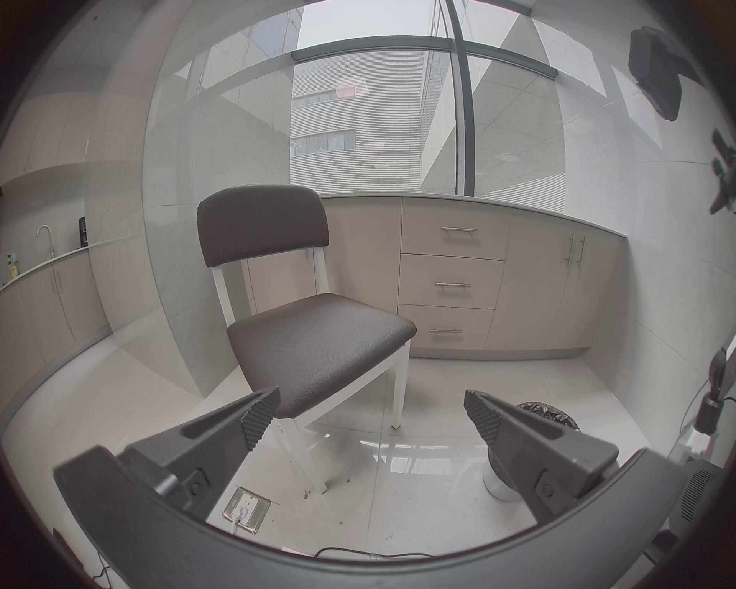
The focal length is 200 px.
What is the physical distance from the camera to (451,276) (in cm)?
79.4

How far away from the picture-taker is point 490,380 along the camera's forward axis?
0.827m

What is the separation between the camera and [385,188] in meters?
1.197

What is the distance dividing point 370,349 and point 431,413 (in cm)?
53.8

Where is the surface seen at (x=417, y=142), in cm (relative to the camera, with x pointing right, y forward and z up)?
(31.1, 105.3, 96.8)

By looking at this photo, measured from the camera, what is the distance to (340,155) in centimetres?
116.2

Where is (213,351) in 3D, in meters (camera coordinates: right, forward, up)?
(-0.709, 0.750, -0.258)

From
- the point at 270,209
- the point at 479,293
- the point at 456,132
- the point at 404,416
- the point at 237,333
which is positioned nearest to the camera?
the point at 237,333

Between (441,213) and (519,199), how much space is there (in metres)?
0.836

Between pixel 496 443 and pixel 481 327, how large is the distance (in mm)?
934

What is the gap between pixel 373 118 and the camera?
3.400ft

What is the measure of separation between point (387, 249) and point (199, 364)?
945 millimetres

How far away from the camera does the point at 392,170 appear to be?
1.146m

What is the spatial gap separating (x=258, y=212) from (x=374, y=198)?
1.447 ft

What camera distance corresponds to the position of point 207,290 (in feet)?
2.340

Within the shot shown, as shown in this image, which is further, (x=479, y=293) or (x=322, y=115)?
(x=322, y=115)

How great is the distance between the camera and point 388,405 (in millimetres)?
744

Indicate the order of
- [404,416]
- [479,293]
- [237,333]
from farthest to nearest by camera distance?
[479,293] → [404,416] → [237,333]

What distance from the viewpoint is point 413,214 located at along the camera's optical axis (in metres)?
0.730

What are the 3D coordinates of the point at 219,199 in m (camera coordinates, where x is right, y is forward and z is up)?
(-0.374, 0.397, 0.238)

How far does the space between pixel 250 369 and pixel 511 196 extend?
5.093 ft

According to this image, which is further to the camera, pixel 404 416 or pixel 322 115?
pixel 322 115

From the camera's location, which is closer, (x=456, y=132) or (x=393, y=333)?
(x=393, y=333)
